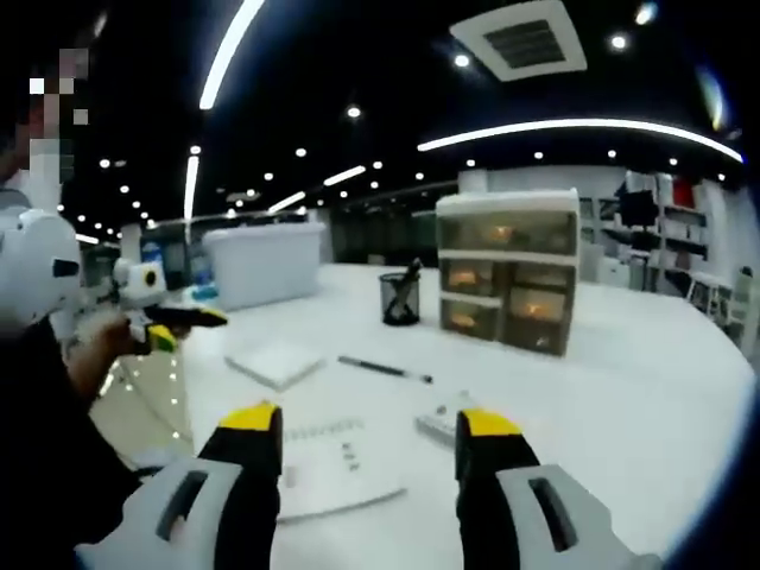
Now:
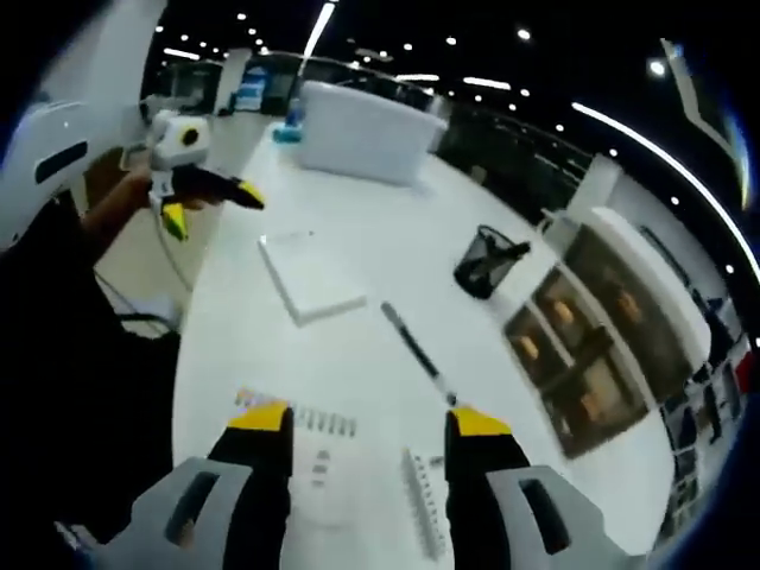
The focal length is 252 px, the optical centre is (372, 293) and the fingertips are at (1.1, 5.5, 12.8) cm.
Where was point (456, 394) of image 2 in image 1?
[430, 375]
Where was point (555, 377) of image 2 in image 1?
[496, 321]
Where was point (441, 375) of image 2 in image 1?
[406, 371]
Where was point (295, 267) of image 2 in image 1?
[260, 360]
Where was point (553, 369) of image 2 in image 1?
[491, 318]
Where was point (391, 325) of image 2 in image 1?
[352, 365]
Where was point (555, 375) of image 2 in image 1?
[495, 320]
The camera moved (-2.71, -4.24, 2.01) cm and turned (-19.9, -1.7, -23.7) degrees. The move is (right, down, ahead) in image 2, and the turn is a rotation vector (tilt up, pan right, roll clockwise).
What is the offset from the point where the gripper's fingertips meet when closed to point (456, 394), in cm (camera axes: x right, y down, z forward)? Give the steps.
Same point in image 1: (430, 375)
Lens distortion: too large to triangulate
Depth ≈ 24.4 cm
Right of the camera ≈ 9.0 cm
Down from the camera ≈ 10.9 cm
From the fingertips = (right, down, depth) - fingertips = (9.0, 10.9, 24.4) - (1.1, 5.5, 12.8) = (7.9, 5.4, 11.6) cm
Is that point where the fingertips would close? no
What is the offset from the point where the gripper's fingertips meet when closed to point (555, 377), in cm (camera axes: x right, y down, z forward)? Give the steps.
Same point in image 1: (496, 321)
Lens distortion: too large to triangulate
Depth ≈ 24.9 cm
Right of the camera ≈ 23.6 cm
Down from the camera ≈ 10.8 cm
From the fingertips = (right, down, depth) - fingertips = (23.6, 10.8, 24.9) - (1.1, 5.5, 12.8) = (22.5, 5.3, 12.1) cm
Is that point where the fingertips would close? no
